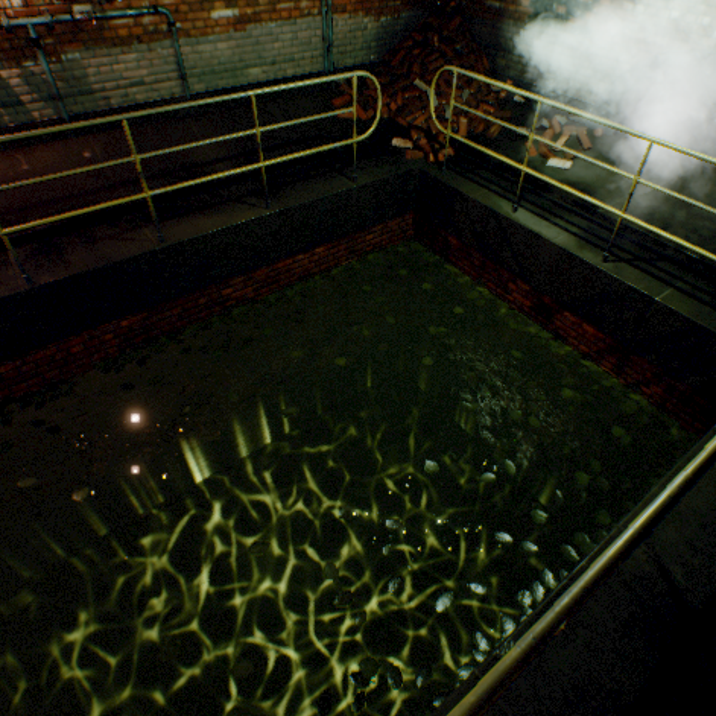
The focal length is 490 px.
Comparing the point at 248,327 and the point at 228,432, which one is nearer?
the point at 248,327

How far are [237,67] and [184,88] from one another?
0.84m

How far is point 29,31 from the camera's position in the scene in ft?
17.0

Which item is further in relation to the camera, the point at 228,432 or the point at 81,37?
the point at 228,432

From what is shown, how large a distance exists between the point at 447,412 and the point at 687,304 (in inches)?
194

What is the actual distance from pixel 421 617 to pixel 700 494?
514 centimetres

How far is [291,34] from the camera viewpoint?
266 inches

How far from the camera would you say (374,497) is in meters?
8.63

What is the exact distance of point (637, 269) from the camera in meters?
4.87

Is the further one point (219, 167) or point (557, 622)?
point (219, 167)

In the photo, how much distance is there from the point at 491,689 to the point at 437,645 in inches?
249

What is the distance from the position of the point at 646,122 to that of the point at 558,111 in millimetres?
1290

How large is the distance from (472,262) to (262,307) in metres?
2.94

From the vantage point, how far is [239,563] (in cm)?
782

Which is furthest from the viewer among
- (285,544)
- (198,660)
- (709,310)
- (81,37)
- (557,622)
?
(285,544)

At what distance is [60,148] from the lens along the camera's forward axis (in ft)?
19.3

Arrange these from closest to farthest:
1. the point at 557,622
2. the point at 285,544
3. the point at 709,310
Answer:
1. the point at 557,622
2. the point at 709,310
3. the point at 285,544

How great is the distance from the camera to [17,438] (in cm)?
568

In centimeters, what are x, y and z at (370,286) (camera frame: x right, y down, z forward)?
(18, -100, 663)

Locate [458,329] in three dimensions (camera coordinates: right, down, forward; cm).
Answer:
(159, -47, 753)

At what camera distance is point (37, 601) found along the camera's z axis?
7.13 metres

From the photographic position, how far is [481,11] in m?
7.18

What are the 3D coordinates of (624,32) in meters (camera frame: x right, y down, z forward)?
(3.36, -4.10, 5.68)
